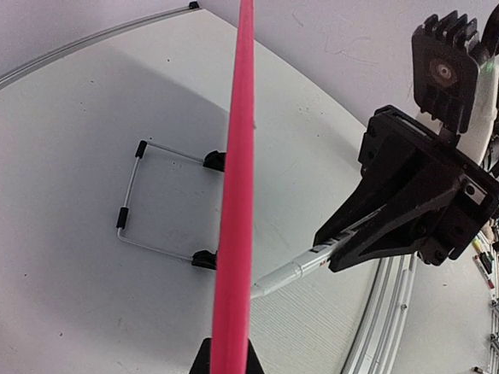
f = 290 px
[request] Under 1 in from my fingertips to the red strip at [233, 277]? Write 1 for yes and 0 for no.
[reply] 0
